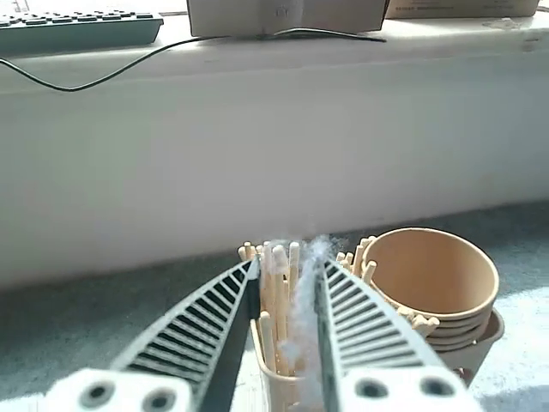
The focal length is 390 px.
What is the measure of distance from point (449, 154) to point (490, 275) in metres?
0.330

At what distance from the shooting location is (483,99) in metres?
0.480

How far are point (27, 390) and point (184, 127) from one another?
29.9 cm

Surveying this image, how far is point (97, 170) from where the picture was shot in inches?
16.52

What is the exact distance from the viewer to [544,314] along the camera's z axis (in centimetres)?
41.9

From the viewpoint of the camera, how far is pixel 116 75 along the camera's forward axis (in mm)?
331

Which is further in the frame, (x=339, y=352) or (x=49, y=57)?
(x=49, y=57)

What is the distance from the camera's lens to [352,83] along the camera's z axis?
42.7cm

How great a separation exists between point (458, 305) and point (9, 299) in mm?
488

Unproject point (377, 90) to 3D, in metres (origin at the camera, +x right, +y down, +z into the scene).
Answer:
(0.117, -0.131, 0.439)

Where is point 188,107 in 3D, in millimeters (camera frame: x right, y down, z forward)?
(-89, -102, 401)

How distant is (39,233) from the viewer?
1.467 feet

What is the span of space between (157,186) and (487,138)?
0.428 metres

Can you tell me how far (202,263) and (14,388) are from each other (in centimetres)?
23.1

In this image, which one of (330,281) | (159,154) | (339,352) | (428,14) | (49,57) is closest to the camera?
(339,352)

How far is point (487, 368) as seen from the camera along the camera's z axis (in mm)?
370

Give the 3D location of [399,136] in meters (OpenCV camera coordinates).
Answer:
(0.156, -0.088, 0.481)

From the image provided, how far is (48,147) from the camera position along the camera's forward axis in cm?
39.4

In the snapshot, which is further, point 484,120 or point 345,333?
point 484,120

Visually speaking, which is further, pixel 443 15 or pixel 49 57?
pixel 443 15

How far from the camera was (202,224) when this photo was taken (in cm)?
49.1

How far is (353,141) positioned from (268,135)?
108mm

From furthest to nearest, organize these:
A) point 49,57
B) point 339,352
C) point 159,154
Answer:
point 159,154, point 49,57, point 339,352
